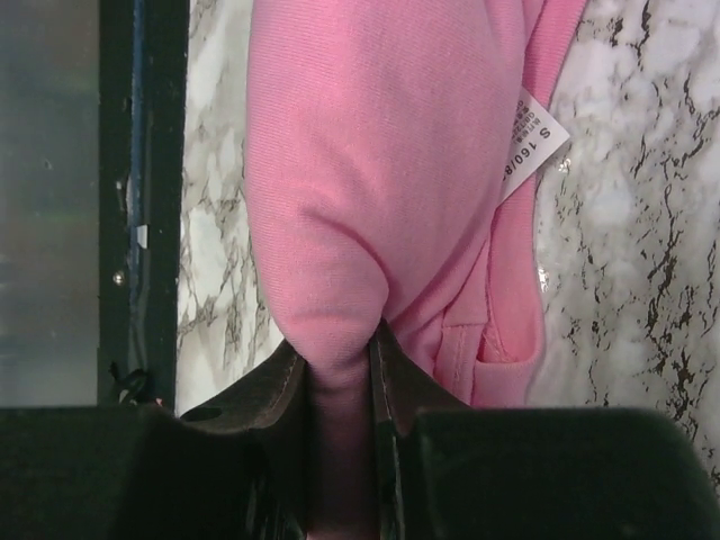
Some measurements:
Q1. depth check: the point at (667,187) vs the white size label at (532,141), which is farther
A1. white size label at (532,141)

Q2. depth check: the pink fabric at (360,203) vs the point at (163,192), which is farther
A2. point at (163,192)

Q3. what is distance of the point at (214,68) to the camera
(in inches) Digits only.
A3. 9

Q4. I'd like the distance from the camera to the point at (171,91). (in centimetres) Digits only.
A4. 27

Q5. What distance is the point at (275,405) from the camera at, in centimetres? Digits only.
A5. 8

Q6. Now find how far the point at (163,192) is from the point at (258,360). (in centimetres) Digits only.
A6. 14

